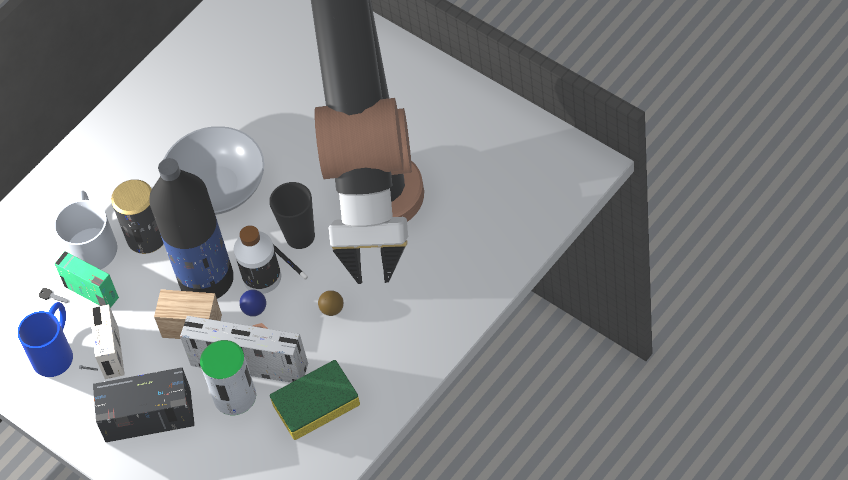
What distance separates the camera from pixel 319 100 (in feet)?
12.372

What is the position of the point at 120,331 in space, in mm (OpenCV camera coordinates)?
(-474, 143, 3566)

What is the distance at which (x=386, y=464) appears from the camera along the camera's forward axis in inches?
161.84

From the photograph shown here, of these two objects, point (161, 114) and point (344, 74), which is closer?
point (344, 74)

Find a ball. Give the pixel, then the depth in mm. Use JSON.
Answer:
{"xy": [330, 303], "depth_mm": 3513}

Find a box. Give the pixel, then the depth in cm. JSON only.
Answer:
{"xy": [86, 280], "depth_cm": 353.9}

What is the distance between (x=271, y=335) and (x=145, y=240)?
0.310 meters

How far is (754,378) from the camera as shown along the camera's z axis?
13.552 feet

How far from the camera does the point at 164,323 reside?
138.28 inches

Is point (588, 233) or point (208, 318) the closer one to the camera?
point (208, 318)

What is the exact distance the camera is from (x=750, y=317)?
420.0 centimetres

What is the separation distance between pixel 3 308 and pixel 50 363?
16.5 cm

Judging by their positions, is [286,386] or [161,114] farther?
[161,114]

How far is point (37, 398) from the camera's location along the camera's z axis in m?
3.515

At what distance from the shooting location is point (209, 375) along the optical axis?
336.9cm

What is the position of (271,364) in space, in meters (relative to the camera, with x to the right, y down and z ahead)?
(-0.230, 0.188, 3.449)

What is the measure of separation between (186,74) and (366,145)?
813 millimetres

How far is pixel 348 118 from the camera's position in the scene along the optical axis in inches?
122.15

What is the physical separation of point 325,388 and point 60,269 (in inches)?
18.63
